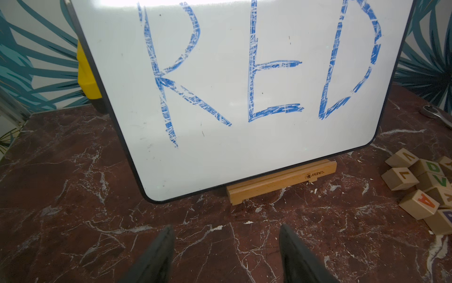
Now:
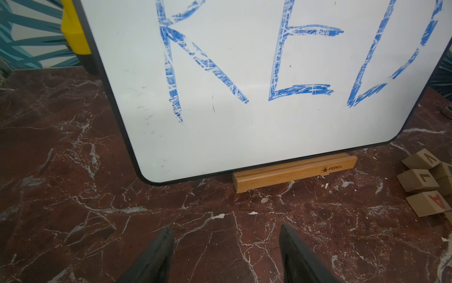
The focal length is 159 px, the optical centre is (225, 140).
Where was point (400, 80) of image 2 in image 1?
[361, 92]
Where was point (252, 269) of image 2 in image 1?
[250, 275]
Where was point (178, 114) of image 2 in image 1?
[173, 140]
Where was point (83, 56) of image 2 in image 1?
[95, 100]
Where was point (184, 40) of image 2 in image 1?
[174, 85]
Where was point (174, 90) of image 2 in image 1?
[169, 123]
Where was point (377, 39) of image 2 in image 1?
[332, 64]
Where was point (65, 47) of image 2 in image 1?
[76, 90]
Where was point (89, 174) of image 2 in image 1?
[100, 200]
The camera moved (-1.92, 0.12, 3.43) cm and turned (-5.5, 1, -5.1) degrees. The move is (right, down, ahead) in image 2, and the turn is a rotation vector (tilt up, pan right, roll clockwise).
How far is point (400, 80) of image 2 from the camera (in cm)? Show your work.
Match in image 1: (361, 92)
Lens distortion: small
Without the rotation = (361, 92) rotated by (5.5, -1, 5.1) degrees = (365, 88)
Shift in x = 365 - 400 = -35 px
Pixels from centre = 365 - 225 = 140 px
Depth = (focal length * move right - pixels from centre * move ahead) / shift = (159 * (-1.92) - 140 * 3.43) / (-35) = (-305.28 - 480.2) / (-35) = -785.48 / (-35) = 22.4 cm
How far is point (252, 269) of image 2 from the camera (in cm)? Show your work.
Match in image 1: (250, 275)
Lens distortion: small, but non-square pixels can throw off triangulation
Depth ≈ 20.9 cm
